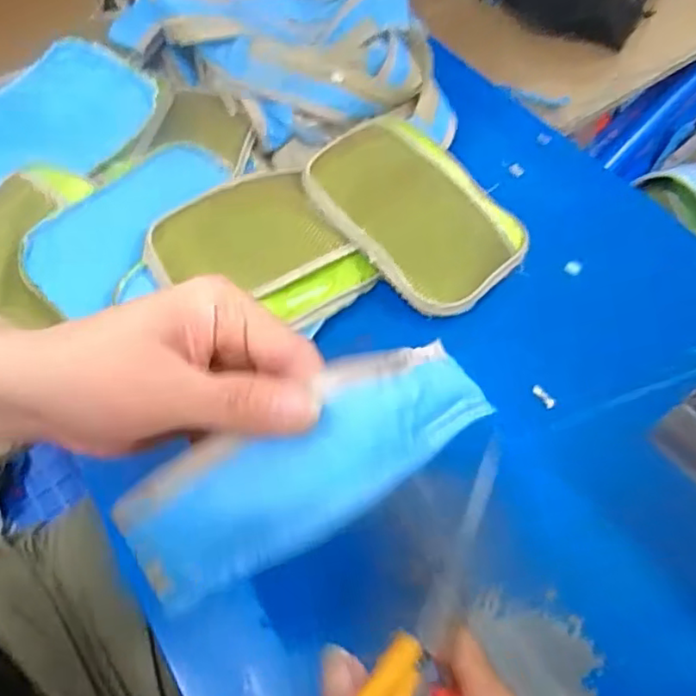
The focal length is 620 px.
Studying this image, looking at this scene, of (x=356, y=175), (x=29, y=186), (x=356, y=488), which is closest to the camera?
(x=356, y=488)

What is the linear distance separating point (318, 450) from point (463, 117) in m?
0.511

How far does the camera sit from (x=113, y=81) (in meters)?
0.564

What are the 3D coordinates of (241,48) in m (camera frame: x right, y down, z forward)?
(-0.104, -0.290, 0.598)

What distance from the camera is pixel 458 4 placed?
848 millimetres

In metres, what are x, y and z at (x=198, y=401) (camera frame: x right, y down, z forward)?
(-0.056, 0.020, 0.230)

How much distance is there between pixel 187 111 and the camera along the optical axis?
2.025ft

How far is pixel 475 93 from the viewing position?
2.168 feet

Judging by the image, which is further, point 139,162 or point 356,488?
point 139,162

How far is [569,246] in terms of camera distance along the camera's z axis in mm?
590

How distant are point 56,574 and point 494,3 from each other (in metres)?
0.838

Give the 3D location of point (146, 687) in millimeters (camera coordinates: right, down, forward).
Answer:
(-154, 260, 463)

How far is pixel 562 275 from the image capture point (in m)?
0.564

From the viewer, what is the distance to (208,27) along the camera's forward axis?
607 mm

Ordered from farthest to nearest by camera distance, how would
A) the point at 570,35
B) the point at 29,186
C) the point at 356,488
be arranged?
the point at 570,35 > the point at 29,186 > the point at 356,488

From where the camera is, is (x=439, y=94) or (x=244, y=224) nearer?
(x=244, y=224)

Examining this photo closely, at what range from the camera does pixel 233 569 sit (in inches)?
9.51

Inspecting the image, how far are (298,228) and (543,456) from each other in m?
0.273

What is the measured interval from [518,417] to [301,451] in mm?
311

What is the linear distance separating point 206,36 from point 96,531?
0.478m

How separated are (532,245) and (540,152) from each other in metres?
0.127

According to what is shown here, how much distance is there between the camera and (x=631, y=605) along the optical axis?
439 mm

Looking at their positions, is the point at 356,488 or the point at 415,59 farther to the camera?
the point at 415,59
